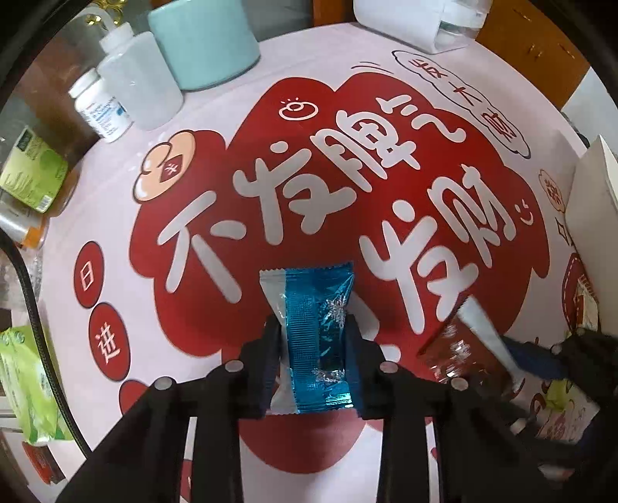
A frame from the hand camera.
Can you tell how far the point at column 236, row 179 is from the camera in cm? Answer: about 15.7 centimetres
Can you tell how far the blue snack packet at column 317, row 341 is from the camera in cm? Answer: about 10.9 centimetres
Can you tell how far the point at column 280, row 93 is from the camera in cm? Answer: about 18.3 centimetres
